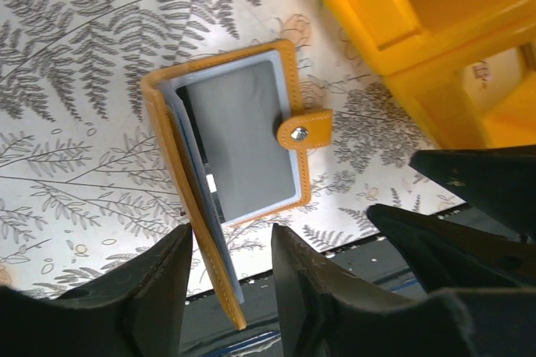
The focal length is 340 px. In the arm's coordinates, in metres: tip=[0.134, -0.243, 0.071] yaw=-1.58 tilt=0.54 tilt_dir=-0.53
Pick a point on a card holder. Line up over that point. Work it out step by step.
Card holder: pixel (237, 132)
Where the gripper would land: (208, 186)
Error right in the picture: about 0.018 m
Error up in the picture: about 0.031 m
Picture right, in the arm's axes = (cos(yaw), sin(yaw)) = (cos(-1.58), sin(-1.58)) = (-0.009, -1.000)
Picture up, in the arm's axes = (-sin(yaw), cos(yaw)) = (1.000, -0.009)
Move = error right * picture right + error up * picture up = 0.018 * (-0.009, -1.000) + 0.031 * (1.000, -0.009) = (0.031, -0.018) m
Goal = tip + move = (0.134, -0.243) + (0.031, -0.018) = (0.165, -0.261) m
Distance to move = sqrt(0.031^2 + (-0.018)^2) = 0.036 m
Lined up already (within 0.02 m)? 0.036 >= 0.02, so no
